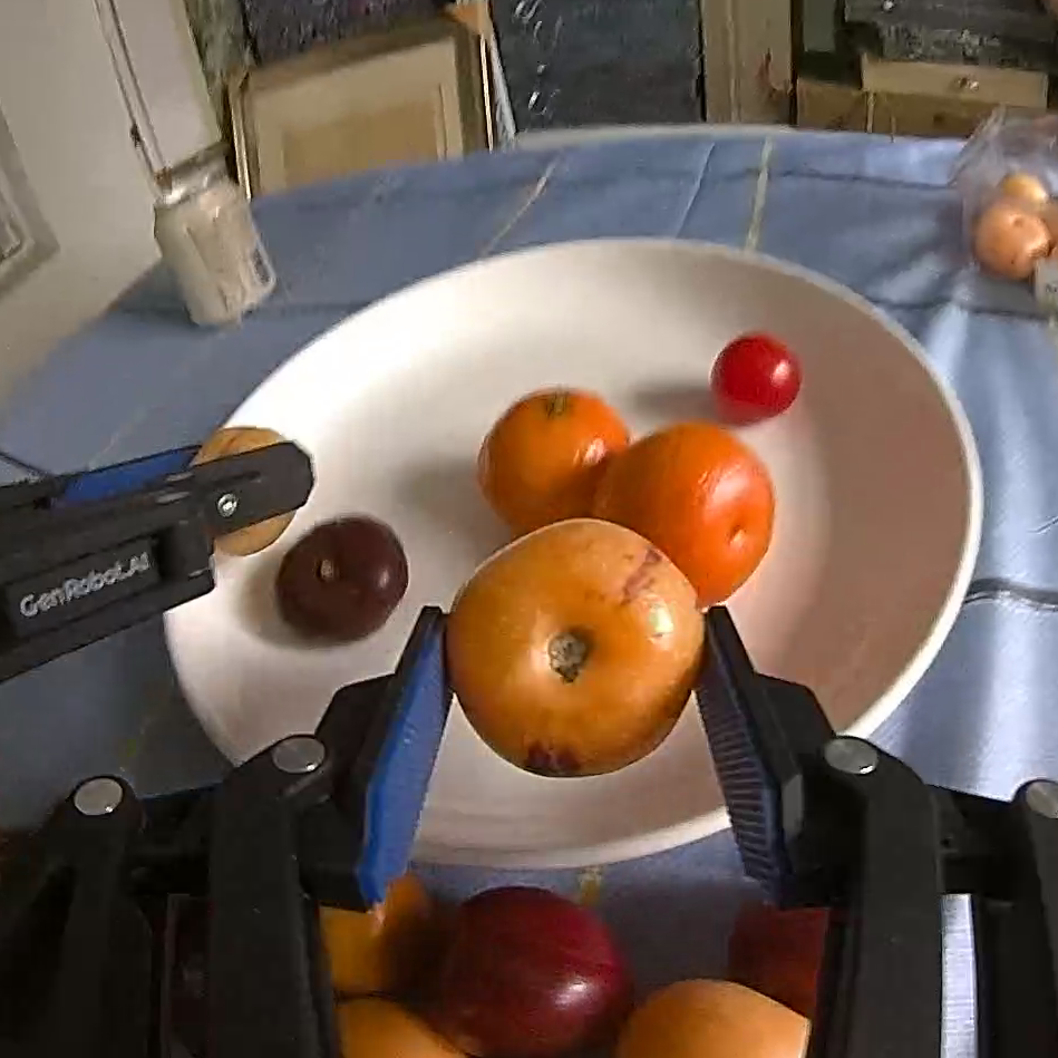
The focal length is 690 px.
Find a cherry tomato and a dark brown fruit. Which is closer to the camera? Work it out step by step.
Cherry tomato: pixel (751, 374), depth ≈ 22.3 cm
Dark brown fruit: pixel (343, 575), depth ≈ 18.8 cm
Compare the depths: 18.8 < 22.3
Closer to the camera: dark brown fruit
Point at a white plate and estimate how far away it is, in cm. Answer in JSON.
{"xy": [392, 399], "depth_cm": 27.9}
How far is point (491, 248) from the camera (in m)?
0.402
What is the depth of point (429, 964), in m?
0.113
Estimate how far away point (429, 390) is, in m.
0.282
